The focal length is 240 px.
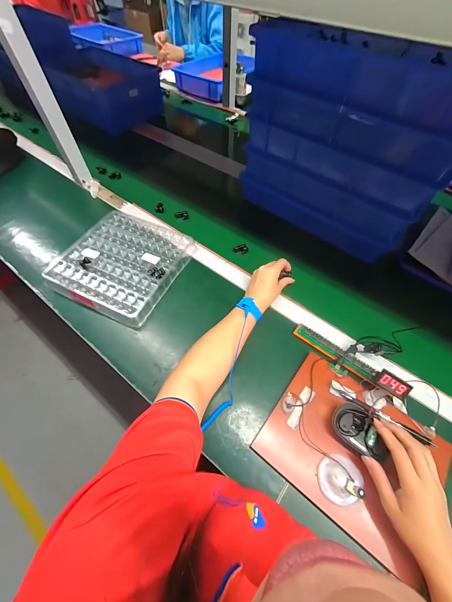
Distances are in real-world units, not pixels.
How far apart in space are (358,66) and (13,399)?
1588 mm

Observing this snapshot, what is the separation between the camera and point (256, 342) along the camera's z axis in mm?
500

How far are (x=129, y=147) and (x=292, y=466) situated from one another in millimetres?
1193

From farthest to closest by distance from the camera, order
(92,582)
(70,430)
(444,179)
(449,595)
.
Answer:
(70,430)
(444,179)
(449,595)
(92,582)

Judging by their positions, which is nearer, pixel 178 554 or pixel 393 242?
pixel 178 554

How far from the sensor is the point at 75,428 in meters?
1.08

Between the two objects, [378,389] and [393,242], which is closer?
[378,389]

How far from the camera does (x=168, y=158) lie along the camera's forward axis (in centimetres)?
111.9

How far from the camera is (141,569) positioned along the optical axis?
15.7cm

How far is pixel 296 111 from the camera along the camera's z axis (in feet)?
1.55

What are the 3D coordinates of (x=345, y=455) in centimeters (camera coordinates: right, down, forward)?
(18.6, 24.2, 37.8)

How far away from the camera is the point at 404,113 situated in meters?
0.36

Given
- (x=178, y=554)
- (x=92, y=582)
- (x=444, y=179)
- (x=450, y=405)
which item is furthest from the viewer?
(x=450, y=405)

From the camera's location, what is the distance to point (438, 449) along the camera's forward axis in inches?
14.63

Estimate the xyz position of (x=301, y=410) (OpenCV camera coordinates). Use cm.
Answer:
(12.7, 18.4, 40.7)

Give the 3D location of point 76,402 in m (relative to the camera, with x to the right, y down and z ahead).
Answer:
(-0.687, 0.464, 1.114)

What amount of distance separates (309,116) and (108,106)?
759mm

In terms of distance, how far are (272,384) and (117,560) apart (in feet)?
1.11

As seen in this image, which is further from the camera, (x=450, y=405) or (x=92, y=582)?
(x=450, y=405)

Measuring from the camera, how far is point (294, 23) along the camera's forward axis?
38.7 cm

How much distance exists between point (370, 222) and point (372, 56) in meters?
0.27

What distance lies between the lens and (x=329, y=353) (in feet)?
1.54

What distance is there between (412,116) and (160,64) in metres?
1.41
